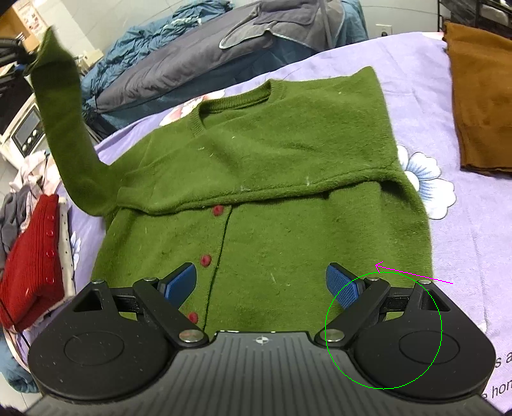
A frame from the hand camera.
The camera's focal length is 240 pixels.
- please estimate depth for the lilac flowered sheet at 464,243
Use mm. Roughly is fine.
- 164 millimetres
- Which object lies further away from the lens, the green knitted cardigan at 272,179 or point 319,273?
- the green knitted cardigan at 272,179
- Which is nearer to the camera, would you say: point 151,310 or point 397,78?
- point 151,310
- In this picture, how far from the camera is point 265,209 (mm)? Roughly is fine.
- 261 millimetres
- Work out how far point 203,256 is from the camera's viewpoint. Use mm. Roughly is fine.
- 257 millimetres
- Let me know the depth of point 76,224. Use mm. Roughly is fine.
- 377 millimetres
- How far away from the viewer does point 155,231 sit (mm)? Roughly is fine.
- 299 millimetres
